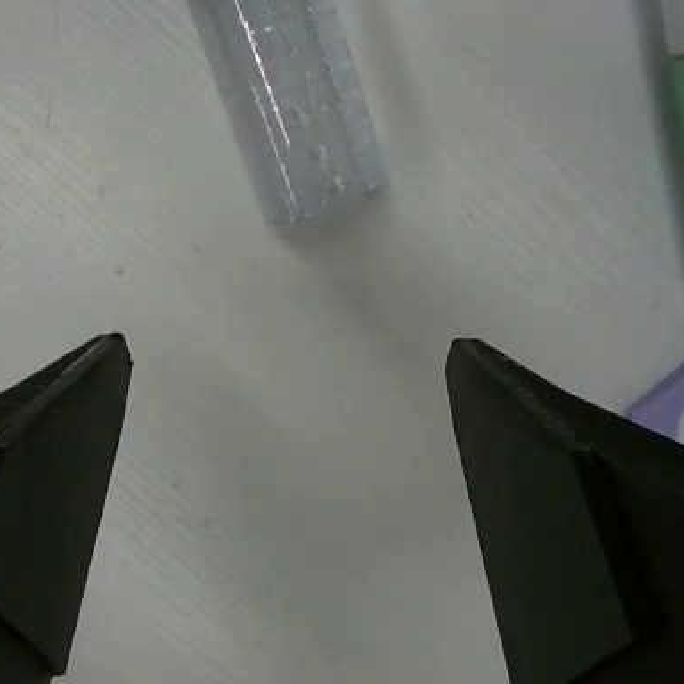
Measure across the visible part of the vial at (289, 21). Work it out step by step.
Actual span ≈ 3.4 cm
Endpoints: (205, 49), (335, 6)
Apparent span = √((335 - 205)² + (49 - 6)²) = 137 px
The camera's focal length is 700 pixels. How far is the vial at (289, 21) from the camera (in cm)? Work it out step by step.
Distance = focal length · actual span / apparent span = 700 · 3.4 / 137 = 17.4 cm
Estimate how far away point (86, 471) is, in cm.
12.1
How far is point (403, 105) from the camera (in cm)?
19.7
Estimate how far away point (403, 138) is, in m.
0.199
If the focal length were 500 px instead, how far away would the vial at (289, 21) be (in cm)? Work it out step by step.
Distance = focal length · actual span / apparent span = 500 · 3.4 / 137 = 12.4 cm
